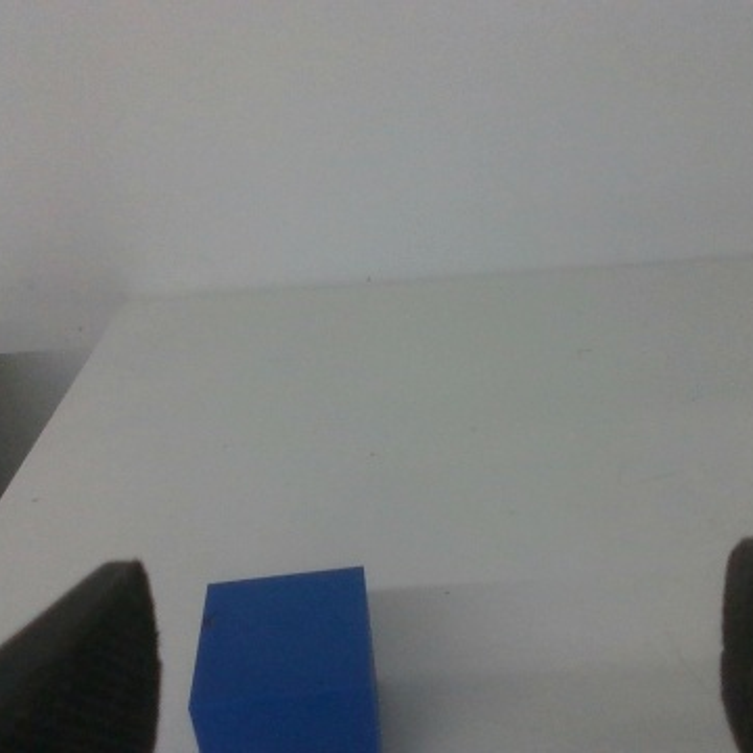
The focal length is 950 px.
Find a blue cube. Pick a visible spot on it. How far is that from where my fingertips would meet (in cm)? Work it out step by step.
Where the fingertips would meet: at (446, 624), depth ≈ 11.9 cm
Blue cube: at (283, 697), depth ≈ 26.8 cm
Ahead = object depth - fingertip depth = 26.8 - 11.9 = 14.9 cm
Right of the fingertips ≈ -4.1 cm
Down from the fingertips ≈ 5.9 cm
Distance = √(ahead² + right² + down²) = √(14.9² + (-4.1)² + 5.9²) = 16.5 cm
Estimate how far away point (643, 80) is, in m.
0.59
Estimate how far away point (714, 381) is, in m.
0.51
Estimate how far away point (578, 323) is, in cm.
58.4
